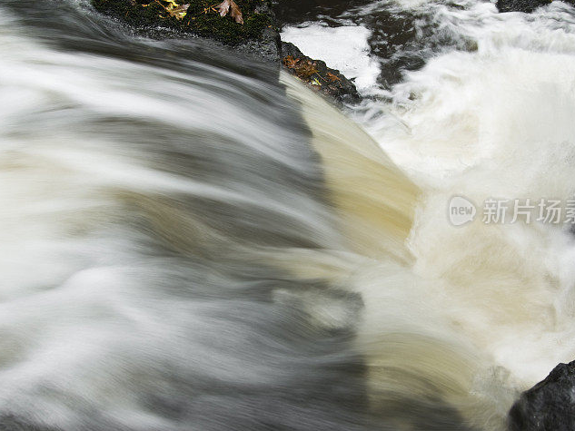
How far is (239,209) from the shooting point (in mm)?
3755

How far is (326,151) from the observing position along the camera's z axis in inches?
179

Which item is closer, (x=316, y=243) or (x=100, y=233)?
(x=100, y=233)

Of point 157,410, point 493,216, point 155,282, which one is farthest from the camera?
point 493,216

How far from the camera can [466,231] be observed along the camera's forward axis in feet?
14.1

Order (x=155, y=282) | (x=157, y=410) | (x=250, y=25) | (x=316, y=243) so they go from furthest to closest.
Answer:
(x=250, y=25) > (x=316, y=243) > (x=155, y=282) > (x=157, y=410)

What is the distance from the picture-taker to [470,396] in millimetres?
3065

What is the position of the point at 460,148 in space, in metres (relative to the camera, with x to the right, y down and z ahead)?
(1.69, -0.66, 5.39)

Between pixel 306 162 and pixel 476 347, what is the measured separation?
6.13ft

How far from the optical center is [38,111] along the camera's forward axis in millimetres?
4093

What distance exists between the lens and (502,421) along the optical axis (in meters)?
2.89

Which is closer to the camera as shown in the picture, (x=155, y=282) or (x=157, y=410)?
(x=157, y=410)

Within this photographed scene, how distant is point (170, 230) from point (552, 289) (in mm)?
2731

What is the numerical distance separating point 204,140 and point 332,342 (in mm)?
1864

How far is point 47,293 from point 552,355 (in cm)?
306

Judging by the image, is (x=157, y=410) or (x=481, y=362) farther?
(x=481, y=362)

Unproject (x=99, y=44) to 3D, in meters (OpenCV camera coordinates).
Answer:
(-1.68, -1.54, 4.91)

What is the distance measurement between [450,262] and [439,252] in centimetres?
11

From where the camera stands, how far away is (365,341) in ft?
10.3

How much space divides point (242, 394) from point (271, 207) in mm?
1496

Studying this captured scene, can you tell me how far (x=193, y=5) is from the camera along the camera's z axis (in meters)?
5.36

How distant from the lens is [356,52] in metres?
7.03

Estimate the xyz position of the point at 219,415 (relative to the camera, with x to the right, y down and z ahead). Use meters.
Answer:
(-0.32, 0.95, 2.63)
